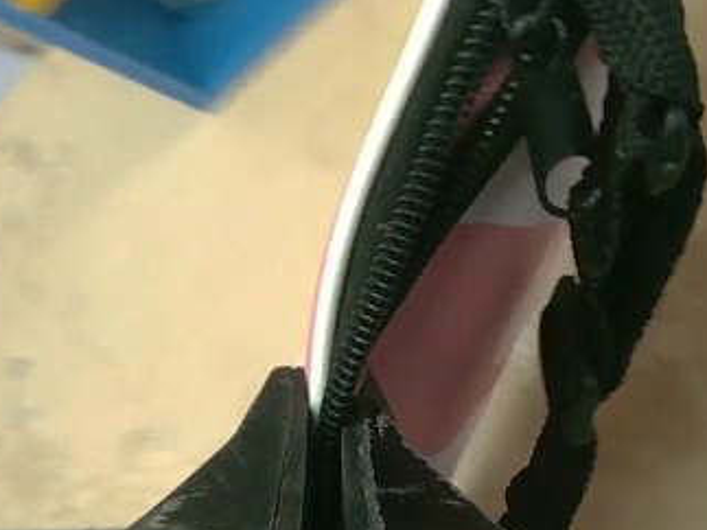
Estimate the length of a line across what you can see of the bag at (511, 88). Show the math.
Real size: about 4.4 cm
Edge pixels: (406, 46), (706, 167)
Size in pixels = sqrt((706 - 406)^2 + (167 - 46)^2) = 323 px
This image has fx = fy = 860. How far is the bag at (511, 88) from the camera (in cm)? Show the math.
Distance = focal length * real size / size in pixels = 860 * 4.4 / 323 = 11.7 cm
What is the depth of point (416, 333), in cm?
14.1
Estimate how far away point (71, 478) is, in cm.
55.8
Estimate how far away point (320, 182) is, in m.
0.467
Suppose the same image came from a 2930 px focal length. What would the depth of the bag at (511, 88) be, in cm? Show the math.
Distance = focal length * real size / size in pixels = 2930 * 4.4 / 323 = 39.9 cm
